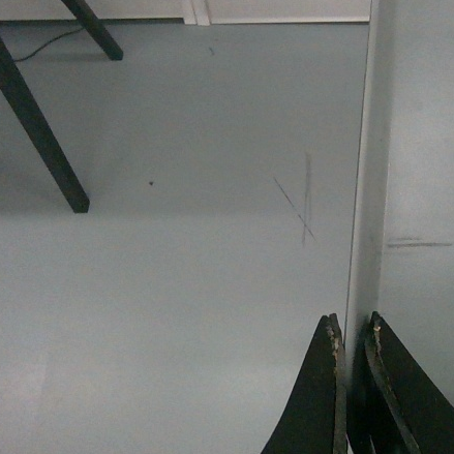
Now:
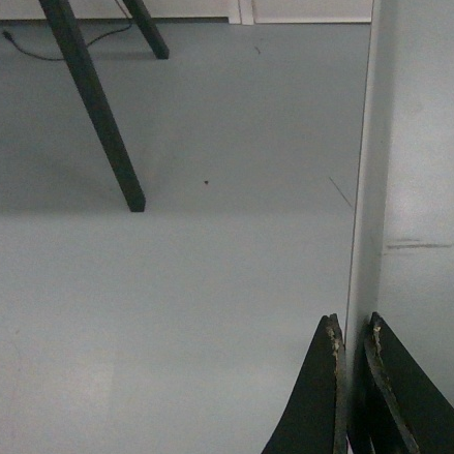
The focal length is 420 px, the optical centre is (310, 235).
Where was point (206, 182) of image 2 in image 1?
[151, 183]
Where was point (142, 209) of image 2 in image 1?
[85, 210]
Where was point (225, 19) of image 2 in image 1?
[180, 19]
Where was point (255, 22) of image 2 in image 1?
[211, 22]
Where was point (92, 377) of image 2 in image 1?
[24, 378]
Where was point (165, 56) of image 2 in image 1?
[119, 57]
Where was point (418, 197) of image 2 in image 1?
moved
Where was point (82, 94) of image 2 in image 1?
[8, 96]
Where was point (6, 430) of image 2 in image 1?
out of view
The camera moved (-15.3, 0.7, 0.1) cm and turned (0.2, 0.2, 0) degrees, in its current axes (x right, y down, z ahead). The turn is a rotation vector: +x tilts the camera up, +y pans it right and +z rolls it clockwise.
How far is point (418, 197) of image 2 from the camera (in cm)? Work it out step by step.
In image 1: it moved, so can't triangulate
Depth by eye ≈ 11.0 cm
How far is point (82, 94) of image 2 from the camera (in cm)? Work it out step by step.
In image 1: (8, 96)
Lens distortion: small
Corrected for the turn = (8, 96) rotated by (-0.2, -0.2, 0) degrees = (6, 97)
Disparity in x = 6 - 82 = -76 px
Pixels from centre = 6 - 310 = -304 px
Depth = (focal length * move right - pixels from centre * move ahead) / disparity = (420 * (-15.3) - (-304) * 0.1) / (-76) = (-6426 - (-30.4)) / (-76) = -6395.6 / (-76) = 84.2 cm
